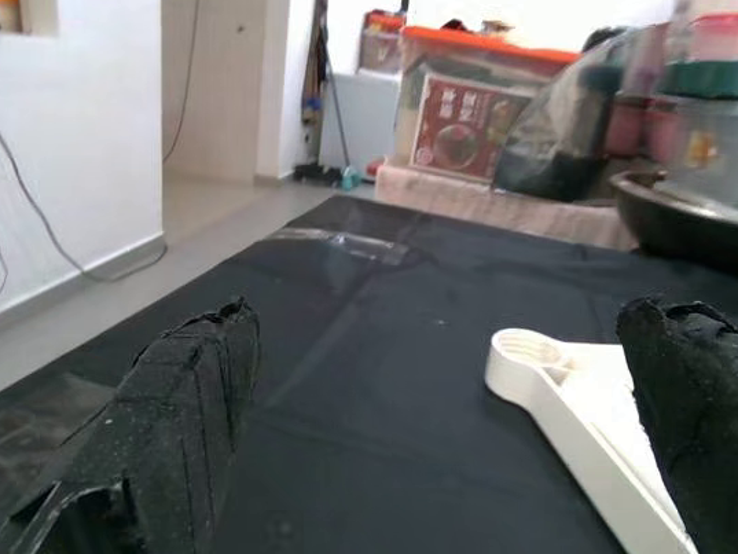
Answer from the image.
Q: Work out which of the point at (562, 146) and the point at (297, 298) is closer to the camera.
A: The point at (297, 298).
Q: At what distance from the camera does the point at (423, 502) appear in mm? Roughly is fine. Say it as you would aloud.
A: Two hundred ninety millimetres.
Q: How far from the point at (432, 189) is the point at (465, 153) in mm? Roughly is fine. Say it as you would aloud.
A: Ninety-eight millimetres.
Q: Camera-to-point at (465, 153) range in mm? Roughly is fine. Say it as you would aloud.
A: One thousand one hundred twelve millimetres.
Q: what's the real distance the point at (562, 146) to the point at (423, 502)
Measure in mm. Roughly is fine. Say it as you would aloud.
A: Nine hundred fourteen millimetres.
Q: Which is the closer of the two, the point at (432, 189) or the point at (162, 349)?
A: The point at (162, 349).
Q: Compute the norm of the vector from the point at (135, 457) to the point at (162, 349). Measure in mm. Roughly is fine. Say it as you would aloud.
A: Twenty-two millimetres.
